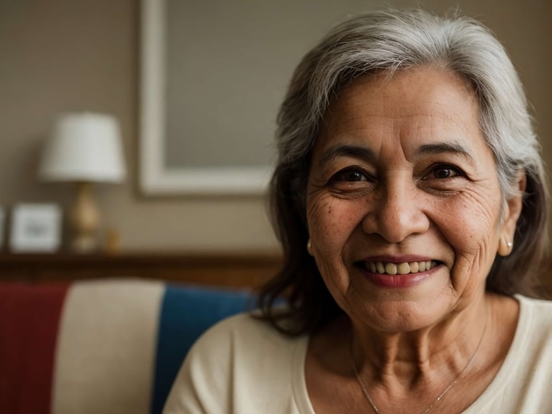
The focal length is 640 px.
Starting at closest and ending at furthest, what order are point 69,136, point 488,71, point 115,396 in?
1. point 488,71
2. point 115,396
3. point 69,136

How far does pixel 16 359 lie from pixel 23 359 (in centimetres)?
2

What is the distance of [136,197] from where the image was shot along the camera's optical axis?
11.9 ft

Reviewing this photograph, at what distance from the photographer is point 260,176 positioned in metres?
3.44

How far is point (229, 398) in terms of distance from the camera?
1.28 meters

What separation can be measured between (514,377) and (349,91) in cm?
58

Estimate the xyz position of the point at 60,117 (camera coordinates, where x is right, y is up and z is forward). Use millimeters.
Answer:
(-1125, 466, 3388)

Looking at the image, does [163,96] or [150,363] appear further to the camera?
[163,96]

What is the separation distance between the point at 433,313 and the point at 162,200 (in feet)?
8.77

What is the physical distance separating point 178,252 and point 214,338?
1.90 m

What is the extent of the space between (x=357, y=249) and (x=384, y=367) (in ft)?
0.89

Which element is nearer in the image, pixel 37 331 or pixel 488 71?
pixel 488 71

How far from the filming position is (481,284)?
46.0 inches

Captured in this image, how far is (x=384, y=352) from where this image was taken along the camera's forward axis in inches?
47.7

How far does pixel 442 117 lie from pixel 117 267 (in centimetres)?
247

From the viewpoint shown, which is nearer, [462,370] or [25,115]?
[462,370]

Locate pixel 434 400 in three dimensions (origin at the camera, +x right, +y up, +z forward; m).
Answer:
(0.29, -0.35, 1.15)

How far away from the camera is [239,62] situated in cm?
349

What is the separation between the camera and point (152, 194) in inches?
141

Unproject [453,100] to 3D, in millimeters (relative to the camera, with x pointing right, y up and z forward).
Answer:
(301, 181, 1076)

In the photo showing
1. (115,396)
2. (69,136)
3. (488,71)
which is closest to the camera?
(488,71)

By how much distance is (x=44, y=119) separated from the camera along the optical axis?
3722 millimetres

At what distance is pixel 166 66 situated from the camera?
3563 millimetres
